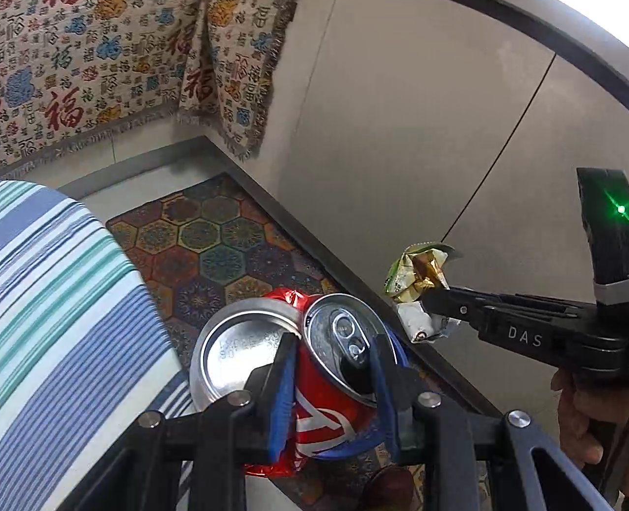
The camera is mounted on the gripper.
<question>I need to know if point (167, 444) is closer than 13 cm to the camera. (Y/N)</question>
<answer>Y.</answer>
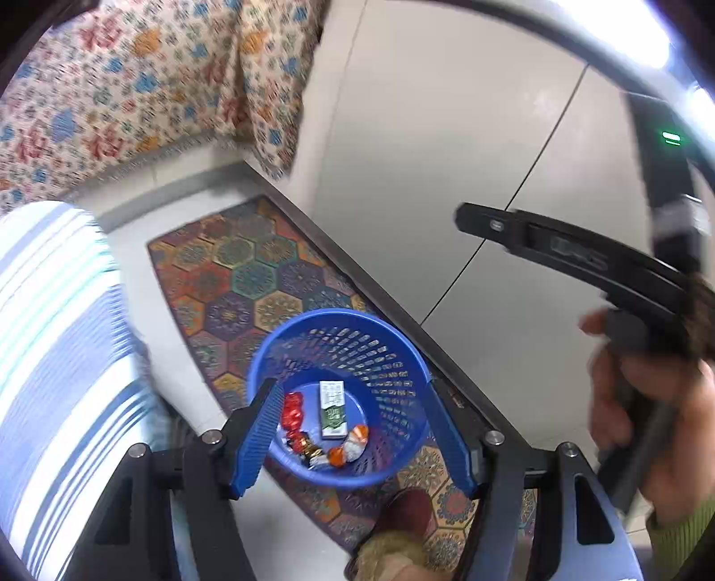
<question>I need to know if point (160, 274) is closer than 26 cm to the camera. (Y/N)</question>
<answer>N.</answer>
